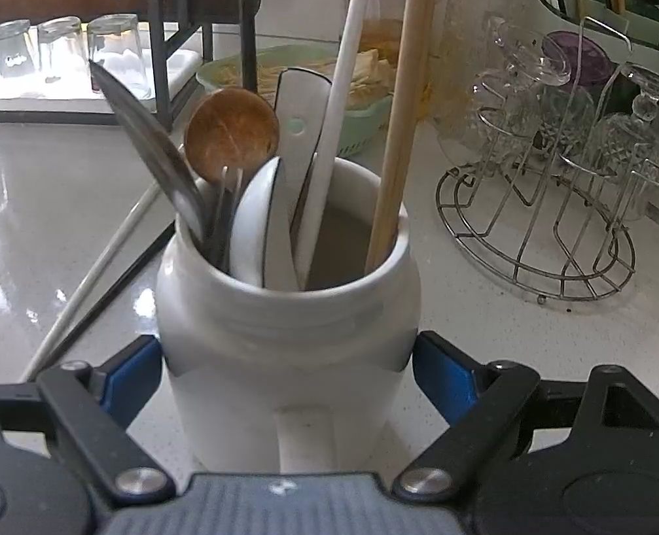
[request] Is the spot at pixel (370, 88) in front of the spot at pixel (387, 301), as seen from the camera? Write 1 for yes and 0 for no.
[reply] 0
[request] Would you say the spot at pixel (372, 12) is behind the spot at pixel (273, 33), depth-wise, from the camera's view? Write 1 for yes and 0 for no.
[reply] 0
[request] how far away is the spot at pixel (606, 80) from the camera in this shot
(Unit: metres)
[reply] approx. 0.288 m
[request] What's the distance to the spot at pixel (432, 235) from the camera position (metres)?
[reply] approx. 0.337 m
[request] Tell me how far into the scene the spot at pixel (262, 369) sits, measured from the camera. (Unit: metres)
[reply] approx. 0.106 m
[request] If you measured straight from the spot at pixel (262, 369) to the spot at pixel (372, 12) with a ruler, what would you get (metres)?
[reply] approx. 0.383 m
